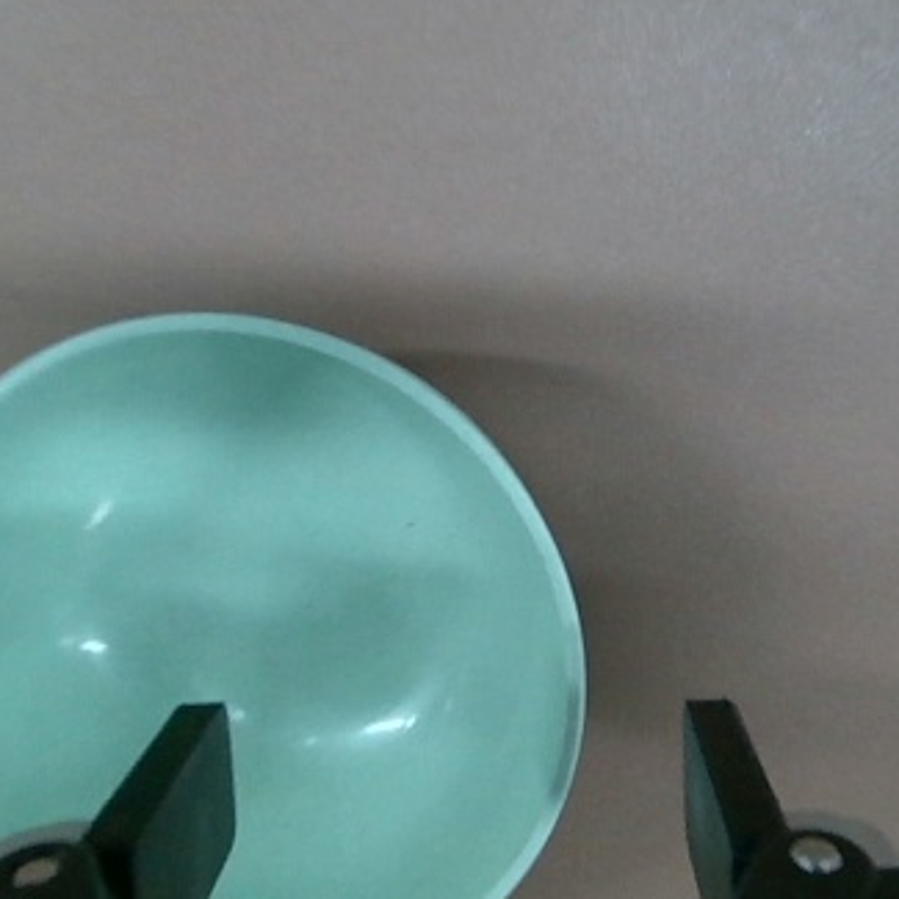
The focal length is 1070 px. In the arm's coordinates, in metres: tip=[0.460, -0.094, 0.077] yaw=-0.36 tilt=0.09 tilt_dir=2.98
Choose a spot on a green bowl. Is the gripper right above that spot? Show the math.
Green bowl: at (225, 623)
Spot straight below the gripper: (503, 586)
Offset right in the image ≈ -0.066 m
Offset up in the image ≈ -0.015 m
Image right, in the arm's axes = (cos(yaw), sin(yaw)) = (cos(-0.36), sin(-0.36)) = (0.936, -0.352)
Image up, in the arm's axes = (-sin(yaw), cos(yaw)) = (0.352, 0.936)
Move = offset right × image right + offset up × image up = -0.066 × (0.936, -0.352) + (-0.015) × (0.352, 0.936) = (-0.067, 0.009) m
Goal = tip + move = (0.460, -0.094) + (-0.067, 0.009) = (0.393, -0.085) m
Distance to move = √((-0.067)² + 0.009²) = 0.068 m
Lined up (within 0.02 m)? 0.068 ≥ 0.02, so no
